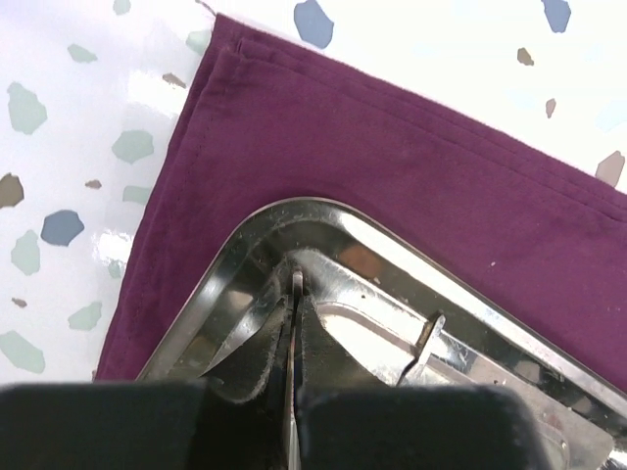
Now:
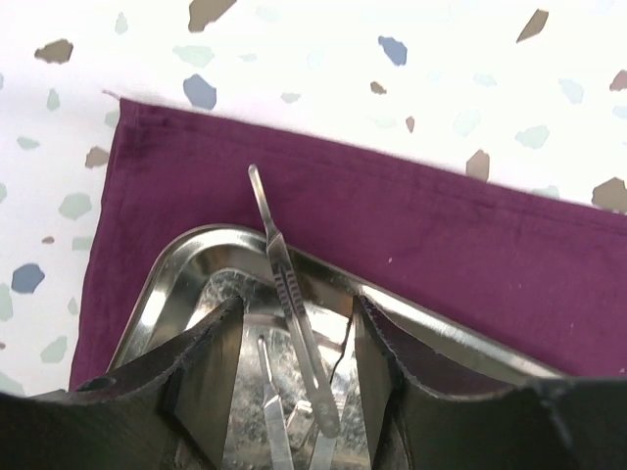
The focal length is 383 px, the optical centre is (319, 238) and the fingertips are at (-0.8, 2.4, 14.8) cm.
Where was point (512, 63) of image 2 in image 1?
out of view
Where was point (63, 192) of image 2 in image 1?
[120, 126]
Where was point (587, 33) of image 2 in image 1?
out of view
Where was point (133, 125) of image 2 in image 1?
[235, 54]
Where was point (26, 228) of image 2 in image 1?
[68, 165]
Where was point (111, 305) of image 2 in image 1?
[165, 275]
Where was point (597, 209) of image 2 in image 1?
out of view
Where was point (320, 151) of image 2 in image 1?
[448, 124]
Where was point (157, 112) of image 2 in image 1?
[262, 40]
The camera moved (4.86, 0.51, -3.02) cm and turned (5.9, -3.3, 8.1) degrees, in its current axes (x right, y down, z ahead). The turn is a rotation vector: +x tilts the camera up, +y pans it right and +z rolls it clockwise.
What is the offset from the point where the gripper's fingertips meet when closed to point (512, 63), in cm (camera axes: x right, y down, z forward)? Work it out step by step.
Match in image 1: out of view, so can't triangulate
Depth ≈ 17.2 cm
Right of the camera ≈ 8.8 cm
Down from the camera ≈ -8.0 cm
Offset = (right, down, depth) - fingertips = (8.8, -8.0, 17.2) - (-0.8, 2.4, 14.8) = (9.6, -10.4, 2.4) cm
Between the fingers? no
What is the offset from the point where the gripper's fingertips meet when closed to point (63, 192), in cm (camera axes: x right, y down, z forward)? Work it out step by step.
Match in image 1: (120, 126)
Lens distortion: small
With the camera's turn undone = (120, 126) rotated by (-5.9, 3.3, -8.1) degrees = (141, 196)
Parallax in x = 141 - 63 = 78 px
Pixels from centre = 141 - 319 = -178 px
Depth = (focal length × move right - pixels from centre × move ahead) / parallax = (383 × 4.86 - (-178) × (-3.02)) / 78 = (1861.38 - 537.56) / 78 = 1323.82 / 78 = 17.0 cm
Right of the camera ≈ -11.6 cm
Down from the camera ≈ -2.1 cm
Offset = (right, down, depth) - fingertips = (-11.6, -2.1, 17.0) - (-0.8, 2.4, 14.8) = (-10.8, -4.5, 2.2) cm
Between the fingers? no
